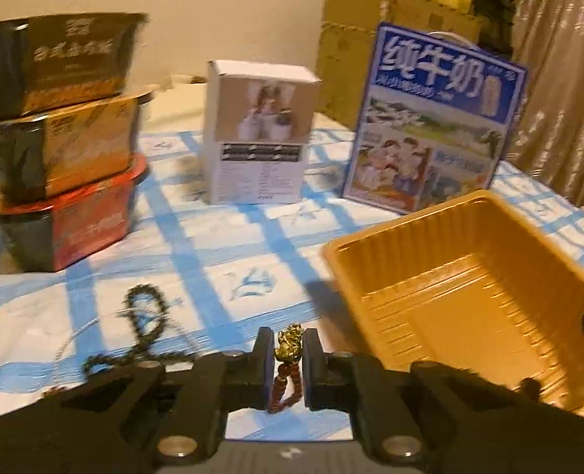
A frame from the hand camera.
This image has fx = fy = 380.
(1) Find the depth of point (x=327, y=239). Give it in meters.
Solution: ~0.487m.
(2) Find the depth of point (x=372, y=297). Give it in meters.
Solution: ~0.399m.
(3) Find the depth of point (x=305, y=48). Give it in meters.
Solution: ~1.291m.
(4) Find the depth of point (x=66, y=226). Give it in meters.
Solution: ~0.337m.
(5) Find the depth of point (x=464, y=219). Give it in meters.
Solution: ~0.399m.
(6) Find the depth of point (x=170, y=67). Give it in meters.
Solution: ~1.109m.
